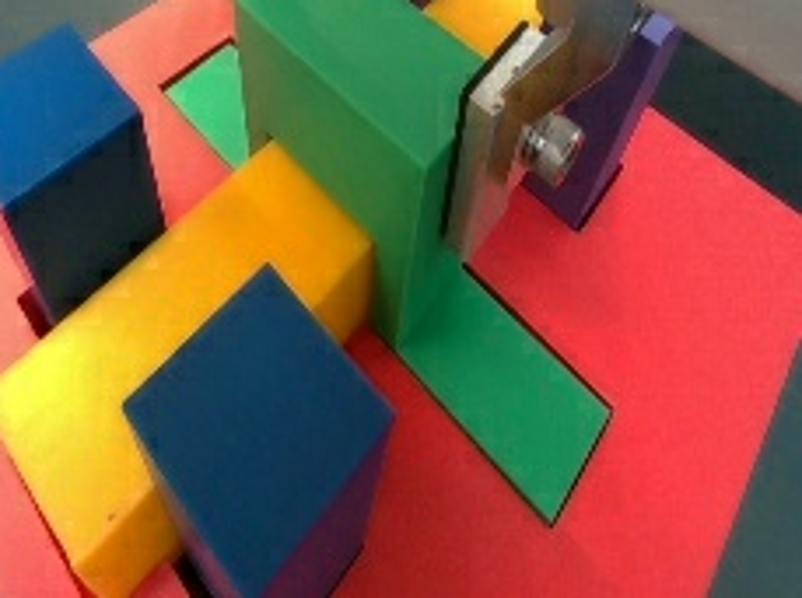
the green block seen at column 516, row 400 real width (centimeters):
3.1
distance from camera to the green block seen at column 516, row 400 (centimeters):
14.5
